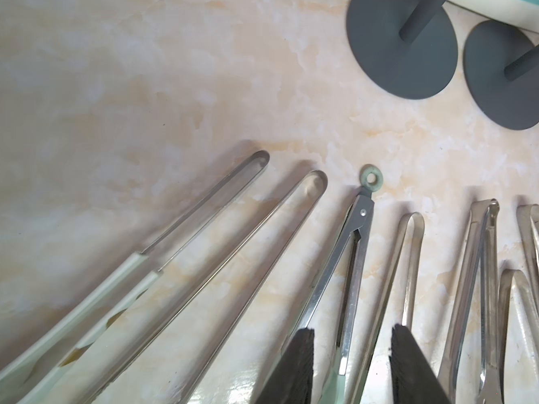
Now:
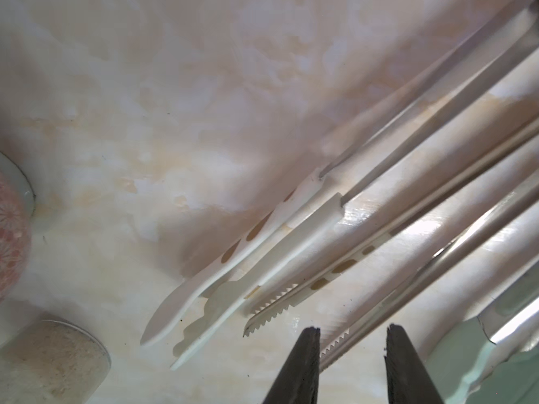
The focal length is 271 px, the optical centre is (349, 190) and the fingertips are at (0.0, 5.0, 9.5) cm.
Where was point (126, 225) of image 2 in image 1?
out of view
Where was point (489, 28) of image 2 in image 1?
[238, 169]
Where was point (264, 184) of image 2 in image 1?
[96, 274]
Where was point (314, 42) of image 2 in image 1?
[145, 182]
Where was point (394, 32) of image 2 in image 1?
[195, 174]
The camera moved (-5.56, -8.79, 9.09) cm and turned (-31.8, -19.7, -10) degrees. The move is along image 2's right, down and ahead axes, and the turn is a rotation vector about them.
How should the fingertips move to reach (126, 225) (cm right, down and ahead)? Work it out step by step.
In image 1: out of view, so can't triangulate
Depth ≈ 15.7 cm
Right of the camera ≈ -13.0 cm
Down from the camera ≈ 1.9 cm
From the fingertips = (right, down, depth) - fingertips = (-13.0, 1.9, 15.7) - (0.0, 5.0, 9.5) = (-13.0, -3.1, 6.2) cm
Between the fingers? no
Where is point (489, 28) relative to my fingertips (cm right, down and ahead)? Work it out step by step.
In image 1: (238, 169)
Lens distortion: small
Without the rotation = (238, 169) rotated by (31.8, 19.7, 10) degrees = (346, -15)
Parallax in x = 346 - 489 = -143 px
Pixels from centre = 346 - 349 = -3 px
Depth = (focal length · move right - pixels from centre · move ahead) / parallax = (271 · (-5.56) - (-3) · 9.09) / (-143) = (-1506.76 - (-27.27)) / (-143) = -1479.49 / (-143) = 10.3 cm
Right of the camera ≈ 5.4 cm
Down from the camera ≈ -5.8 cm
From the fingertips = (right, down, depth) - fingertips = (5.4, -5.8, 10.3) - (0.0, 5.0, 9.5) = (5.4, -10.8, 0.8) cm
Between the fingers? no
